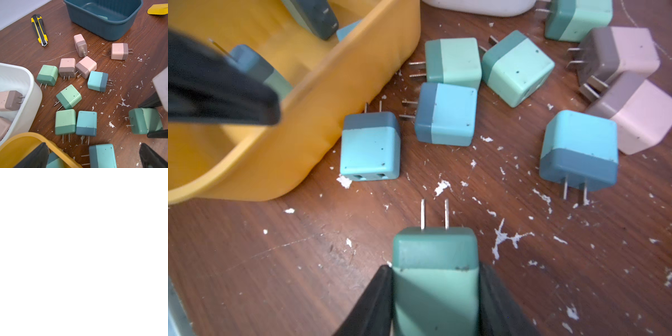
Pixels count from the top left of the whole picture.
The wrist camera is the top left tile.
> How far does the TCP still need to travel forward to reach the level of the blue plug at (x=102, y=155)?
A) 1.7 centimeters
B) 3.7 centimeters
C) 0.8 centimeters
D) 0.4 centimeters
B
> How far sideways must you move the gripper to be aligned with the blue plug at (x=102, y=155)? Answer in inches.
right: 0.7 inches
